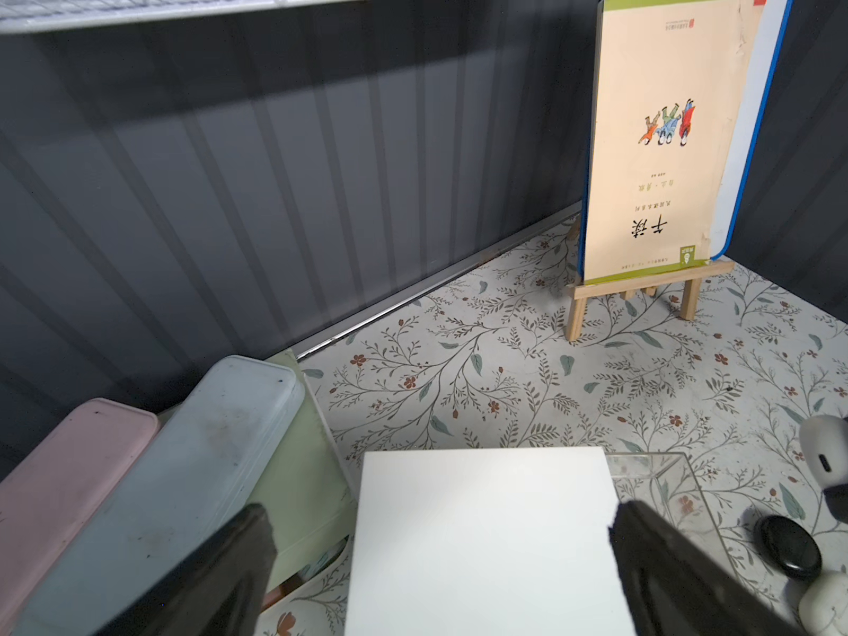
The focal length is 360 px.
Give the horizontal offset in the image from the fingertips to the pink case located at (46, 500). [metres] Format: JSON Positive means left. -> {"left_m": 0.279}
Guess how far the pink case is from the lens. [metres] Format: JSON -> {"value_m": 0.253}
